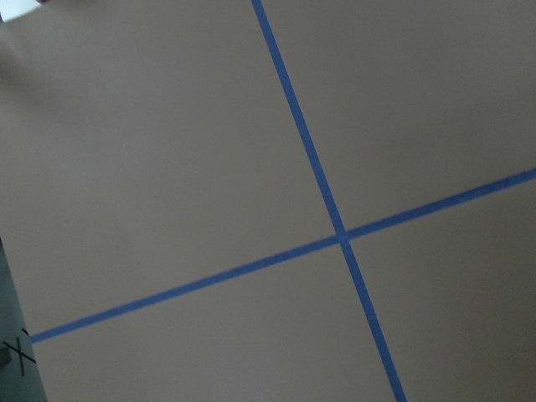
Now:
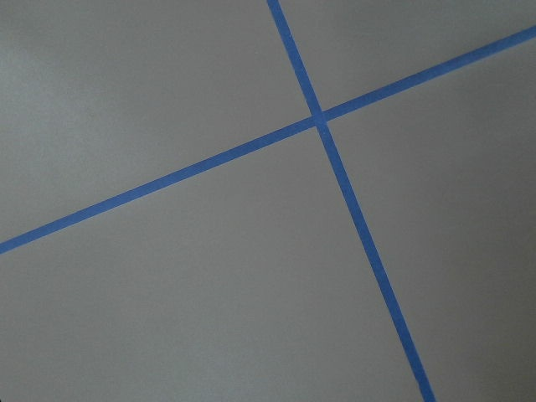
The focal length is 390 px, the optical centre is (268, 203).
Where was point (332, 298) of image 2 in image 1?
[344, 388]
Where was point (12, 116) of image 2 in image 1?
[69, 206]
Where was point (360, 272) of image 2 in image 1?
[370, 366]
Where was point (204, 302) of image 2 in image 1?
[229, 382]
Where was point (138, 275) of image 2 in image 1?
[172, 353]
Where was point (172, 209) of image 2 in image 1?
[204, 297]
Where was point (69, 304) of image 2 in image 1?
[112, 373]
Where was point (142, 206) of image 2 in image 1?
[178, 292]
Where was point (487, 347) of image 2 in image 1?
out of view
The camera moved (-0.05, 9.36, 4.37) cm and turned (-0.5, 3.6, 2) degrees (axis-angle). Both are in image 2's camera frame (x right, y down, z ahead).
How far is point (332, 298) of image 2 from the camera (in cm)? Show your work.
Same point in image 1: (344, 388)
Lens distortion: small
With the camera's turn undone = (344, 388) rotated by (0.5, -3.6, -2) degrees = (325, 380)
Disparity in y = 380 − 298 = 82 px
Pixels from centre = 380 − 203 = 177 px
Depth = (focal length × move down − pixels from centre × move ahead) / disparity = (390 × 9.36 − 177 × 4.37) / 82 = (3650.4 − 773.49) / 82 = 2876.91 / 82 = 35.1 cm
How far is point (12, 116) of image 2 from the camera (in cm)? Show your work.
Same point in image 1: (69, 206)
Lens distortion: small
With the camera's turn undone = (69, 206) rotated by (0.5, -3.6, -2) degrees = (37, 210)
Disparity in y = 210 − 116 = 94 px
Pixels from centre = 210 − 203 = 7 px
Depth = (focal length × move down − pixels from centre × move ahead) / disparity = (390 × 9.36 − 7 × 4.37) / 94 = (3650.4 − 30.59) / 94 = 3619.81 / 94 = 38.5 cm
